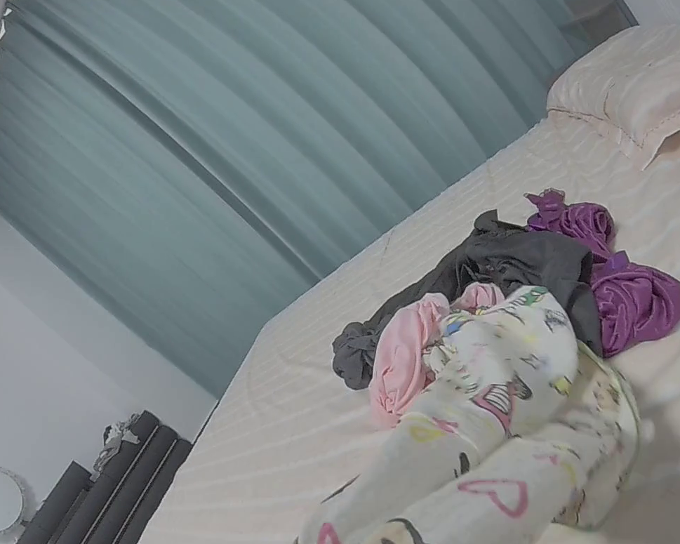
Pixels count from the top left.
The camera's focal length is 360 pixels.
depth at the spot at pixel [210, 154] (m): 1.800
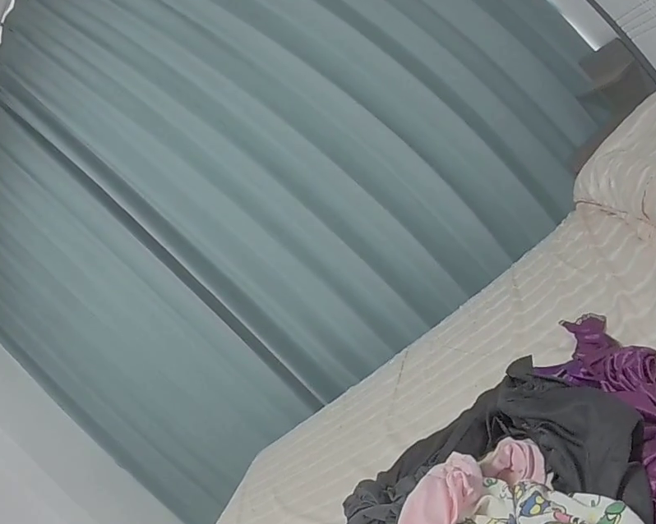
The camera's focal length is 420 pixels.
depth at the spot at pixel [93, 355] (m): 2.248
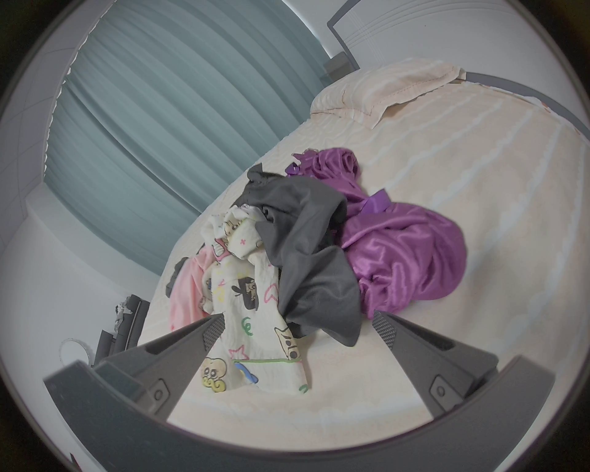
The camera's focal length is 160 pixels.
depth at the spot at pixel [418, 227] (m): 0.105
